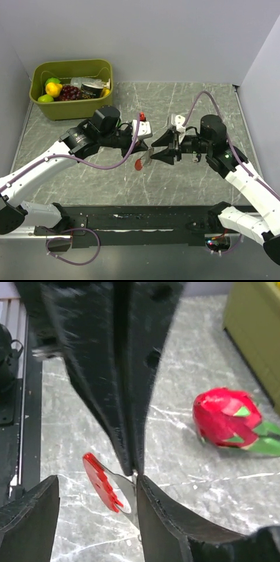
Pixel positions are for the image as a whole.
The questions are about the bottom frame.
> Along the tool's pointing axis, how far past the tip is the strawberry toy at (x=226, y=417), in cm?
22.1 cm ahead.
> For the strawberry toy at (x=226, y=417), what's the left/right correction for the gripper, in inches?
Approximately 7.4 in right.
